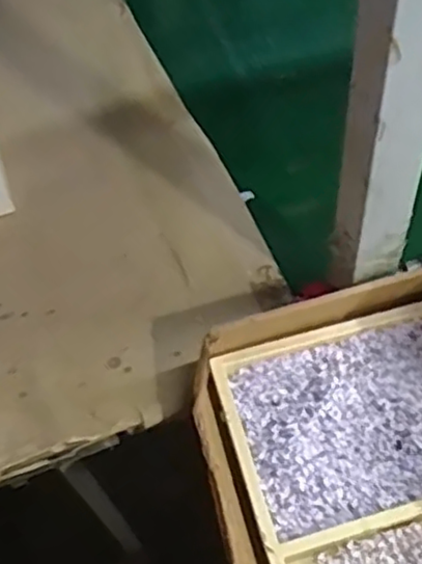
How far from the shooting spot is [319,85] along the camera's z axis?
737mm

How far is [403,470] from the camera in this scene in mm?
512

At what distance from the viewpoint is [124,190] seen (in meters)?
0.731

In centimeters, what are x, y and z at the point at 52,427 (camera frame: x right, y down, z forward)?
(-12.6, 11.8, 57.7)

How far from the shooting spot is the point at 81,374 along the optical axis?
60.5 centimetres

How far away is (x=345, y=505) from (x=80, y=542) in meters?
1.123

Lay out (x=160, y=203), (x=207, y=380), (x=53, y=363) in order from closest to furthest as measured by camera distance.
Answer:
(x=207, y=380) → (x=53, y=363) → (x=160, y=203)

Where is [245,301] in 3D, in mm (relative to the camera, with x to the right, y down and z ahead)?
(31, 19, 635)

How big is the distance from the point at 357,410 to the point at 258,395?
0.079m

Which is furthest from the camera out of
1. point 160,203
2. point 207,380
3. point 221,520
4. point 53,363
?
point 160,203

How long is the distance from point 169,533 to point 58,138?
594mm

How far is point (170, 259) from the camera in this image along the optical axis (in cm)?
67.4

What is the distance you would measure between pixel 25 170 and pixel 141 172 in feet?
0.376

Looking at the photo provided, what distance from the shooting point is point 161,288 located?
2.138 feet

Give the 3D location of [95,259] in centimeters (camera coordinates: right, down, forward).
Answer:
(-10.3, -1.7, 67.9)

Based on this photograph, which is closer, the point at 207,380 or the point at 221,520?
the point at 221,520

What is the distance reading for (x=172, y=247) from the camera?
2.238ft

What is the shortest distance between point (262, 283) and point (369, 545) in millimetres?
253

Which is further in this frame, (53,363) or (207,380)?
(53,363)

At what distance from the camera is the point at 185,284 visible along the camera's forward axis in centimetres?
65.3

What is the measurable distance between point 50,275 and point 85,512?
950 millimetres

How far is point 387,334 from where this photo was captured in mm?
569
